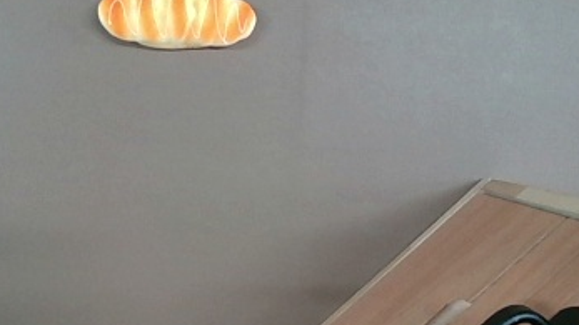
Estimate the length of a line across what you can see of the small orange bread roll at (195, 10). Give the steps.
Physical span ≈ 13.2 cm
Opposite edges: (97, 10), (254, 10)
Span in pixels = 254 - 97 = 157 px
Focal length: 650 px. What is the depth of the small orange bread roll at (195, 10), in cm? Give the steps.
Distance = focal length * physical span / span in pixels = 650 * 13.2 / 157 = 54.6 cm
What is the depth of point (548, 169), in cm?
58.6
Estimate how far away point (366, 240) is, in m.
0.59
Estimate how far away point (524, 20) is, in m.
0.57
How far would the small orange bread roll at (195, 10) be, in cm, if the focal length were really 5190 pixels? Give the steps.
Distance = focal length * physical span / span in pixels = 5190 * 13.2 / 157 = 436.4 cm
